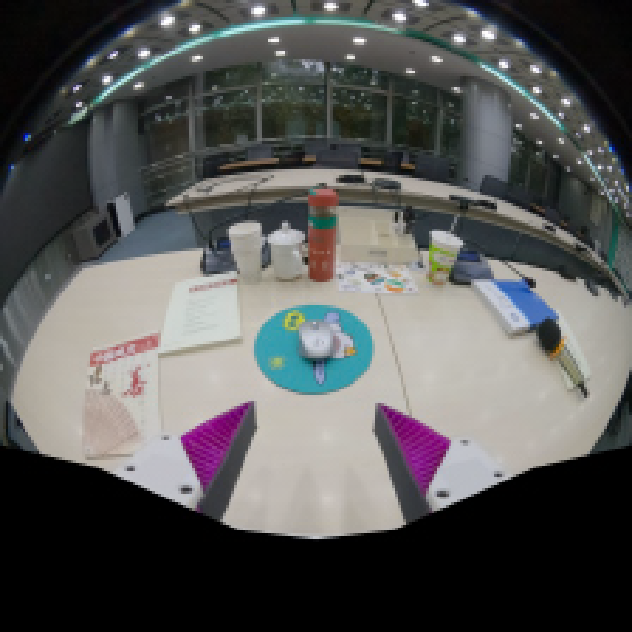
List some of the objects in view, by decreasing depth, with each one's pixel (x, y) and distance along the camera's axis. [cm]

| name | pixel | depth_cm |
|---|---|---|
| beige box | [362, 241] | 69.0 |
| colorful sticker sheet | [354, 277] | 63.3 |
| white ceramic teapot | [286, 246] | 54.3 |
| white paper cup | [444, 246] | 53.2 |
| white paper cup | [246, 241] | 52.8 |
| white notepad | [201, 308] | 52.1 |
| blue white book | [514, 306] | 51.8 |
| red thermos bottle | [320, 201] | 48.9 |
| round teal mouse pad | [275, 351] | 44.4 |
| silver computer mouse | [314, 337] | 42.7 |

